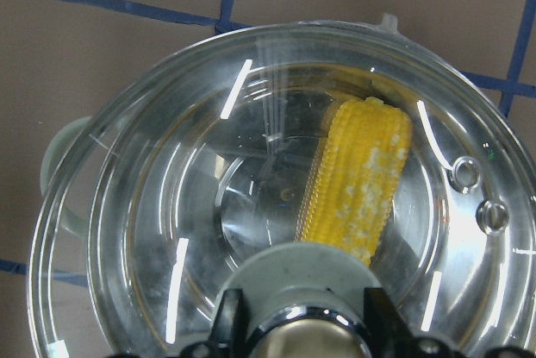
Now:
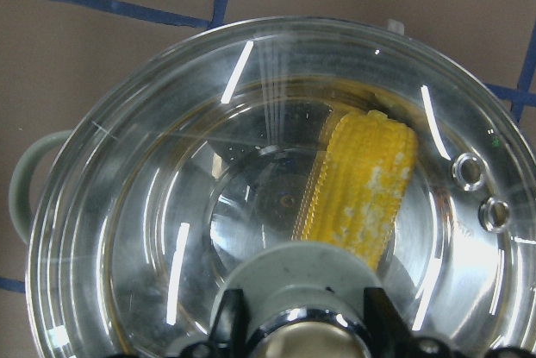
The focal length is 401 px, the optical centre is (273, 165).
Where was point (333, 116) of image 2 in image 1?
[334, 105]
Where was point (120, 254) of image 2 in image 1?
[141, 229]
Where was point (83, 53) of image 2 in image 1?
[99, 51]
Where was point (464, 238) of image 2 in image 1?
[455, 212]
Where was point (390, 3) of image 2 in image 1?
[386, 0]
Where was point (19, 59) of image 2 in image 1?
[39, 57]
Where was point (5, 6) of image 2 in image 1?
[26, 8]
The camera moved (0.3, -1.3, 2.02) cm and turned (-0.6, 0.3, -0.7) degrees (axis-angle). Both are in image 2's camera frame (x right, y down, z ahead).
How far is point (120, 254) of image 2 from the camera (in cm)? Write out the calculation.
Match in image 1: (141, 229)
Lens distortion: small
Without the rotation = (141, 229) rotated by (0.6, -0.3, 0.7) degrees = (138, 223)
Parallax in y = 223 - 254 = -31 px
Pixels from centre = 223 - 165 = 58 px
Depth = (focal length · move down - pixels from centre · move ahead) / parallax = (401 · (-1.3) - 58 · 2.02) / (-31) = (-521.3 - 117.16) / (-31) = -638.46 / (-31) = 20.6 cm
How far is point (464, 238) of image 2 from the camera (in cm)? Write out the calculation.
Match in image 1: (455, 212)
Lens distortion: small
Without the rotation = (455, 212) rotated by (0.6, -0.3, 0.7) degrees = (452, 210)
Parallax in y = 210 - 238 = -28 px
Pixels from centre = 210 - 165 = 45 px
Depth = (focal length · move down - pixels from centre · move ahead) / parallax = (401 · (-1.3) - 45 · 2.02) / (-28) = (-521.3 - 90.9) / (-28) = -612.2 / (-28) = 21.9 cm
